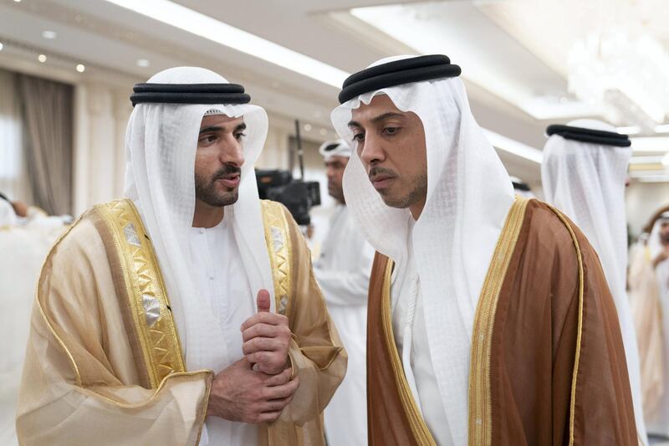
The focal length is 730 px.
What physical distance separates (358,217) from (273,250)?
271 millimetres

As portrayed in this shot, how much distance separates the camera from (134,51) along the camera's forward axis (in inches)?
284

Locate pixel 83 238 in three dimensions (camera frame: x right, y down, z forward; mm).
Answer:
(-650, 39, 1897)

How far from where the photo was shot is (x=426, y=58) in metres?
1.73

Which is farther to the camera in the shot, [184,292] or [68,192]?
[68,192]

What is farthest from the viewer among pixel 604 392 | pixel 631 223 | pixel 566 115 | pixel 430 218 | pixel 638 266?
pixel 631 223

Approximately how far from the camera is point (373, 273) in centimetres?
202

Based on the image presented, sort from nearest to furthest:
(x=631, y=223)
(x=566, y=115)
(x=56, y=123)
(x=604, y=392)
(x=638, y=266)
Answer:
1. (x=604, y=392)
2. (x=638, y=266)
3. (x=56, y=123)
4. (x=566, y=115)
5. (x=631, y=223)

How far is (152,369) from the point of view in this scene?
1.85 meters

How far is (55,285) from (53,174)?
26.0ft

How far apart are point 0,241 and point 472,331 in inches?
113

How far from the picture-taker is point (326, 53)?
7.19 metres

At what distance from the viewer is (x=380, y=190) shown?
5.86ft

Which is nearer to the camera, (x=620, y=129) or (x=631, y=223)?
(x=620, y=129)

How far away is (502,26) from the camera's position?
7391 mm

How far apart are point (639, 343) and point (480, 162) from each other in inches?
200

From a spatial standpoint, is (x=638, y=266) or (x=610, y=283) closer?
(x=610, y=283)

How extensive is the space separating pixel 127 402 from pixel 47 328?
26 centimetres

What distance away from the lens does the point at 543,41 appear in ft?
26.7

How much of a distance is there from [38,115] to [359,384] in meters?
6.60

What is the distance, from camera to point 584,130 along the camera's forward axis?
2.84 metres

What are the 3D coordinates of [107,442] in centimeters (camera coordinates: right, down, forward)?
(-54, 52, 173)

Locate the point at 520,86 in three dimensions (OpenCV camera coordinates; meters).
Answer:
(2.51, -1.84, 9.88)
